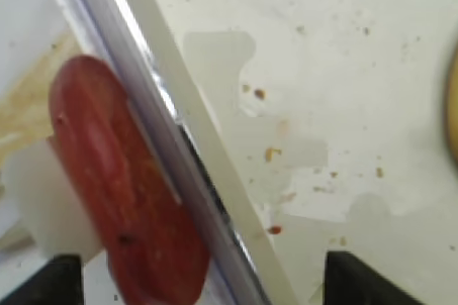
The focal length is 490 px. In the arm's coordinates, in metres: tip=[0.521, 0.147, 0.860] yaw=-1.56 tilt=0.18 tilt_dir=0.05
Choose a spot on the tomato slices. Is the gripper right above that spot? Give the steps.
Tomato slices: at (127, 188)
Spot straight below the gripper: (202, 225)
Gap right in the image ≈ -0.023 m
Gap up in the image ≈ 0.018 m
Image right, in the arm's axes = (cos(yaw), sin(yaw)) = (cos(-1.56), sin(-1.56)) = (0.011, -1.000)
Image up, in the arm's axes = (-sin(yaw), cos(yaw)) = (1.000, 0.011)
Move = gap right × image right + gap up × image up = -0.023 × (0.011, -1.000) + 0.018 × (1.000, 0.011) = (0.018, 0.023) m
New position = tip + move = (0.521, 0.147) + (0.018, 0.023) = (0.539, 0.170) m
Length of the move = √(0.018² + 0.023²) = 0.029 m
Lined up (within 0.02 m)? 0.029 ≥ 0.02, so no
